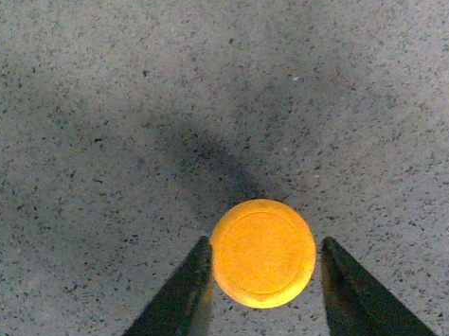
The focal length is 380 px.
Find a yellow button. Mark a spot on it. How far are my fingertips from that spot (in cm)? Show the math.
Where the fingertips would meet: pixel (265, 248), depth ≈ 10.0 cm
Yellow button: pixel (261, 241), depth ≈ 12.5 cm
Forward = object depth - fingertip depth = 12.5 - 10.0 = 2.5 cm
Right of the fingertips ≈ 0.1 cm
Down from the fingertips ≈ 0.3 cm
Total distance = √(forward² + right² + down²) = √(2.5² + 0.1² + 0.3²) = 2.5 cm
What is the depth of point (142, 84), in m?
0.22
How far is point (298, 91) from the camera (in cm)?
21.4
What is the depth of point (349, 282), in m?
0.08
